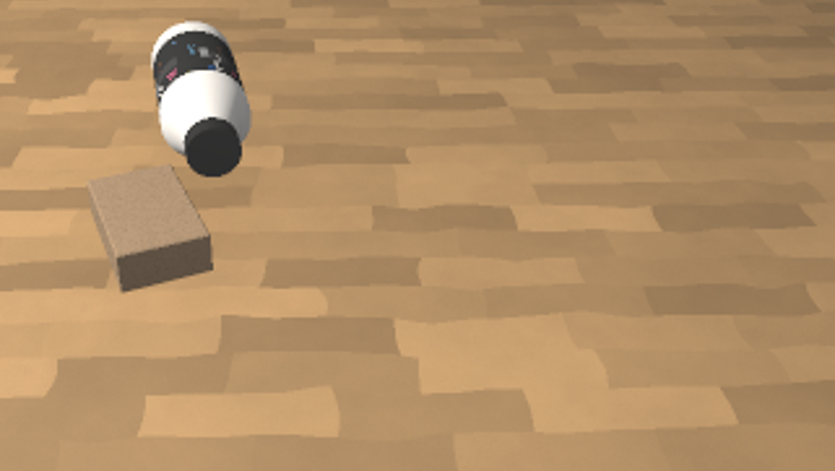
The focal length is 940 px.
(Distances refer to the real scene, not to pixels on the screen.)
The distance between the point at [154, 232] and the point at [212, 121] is 8.3 cm.
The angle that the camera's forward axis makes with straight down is 56°.
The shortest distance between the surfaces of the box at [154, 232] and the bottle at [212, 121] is 0.8 cm.
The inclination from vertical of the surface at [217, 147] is 0°.
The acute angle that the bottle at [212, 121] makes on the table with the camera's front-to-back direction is 19°.
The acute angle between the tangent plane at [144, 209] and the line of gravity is 90°.
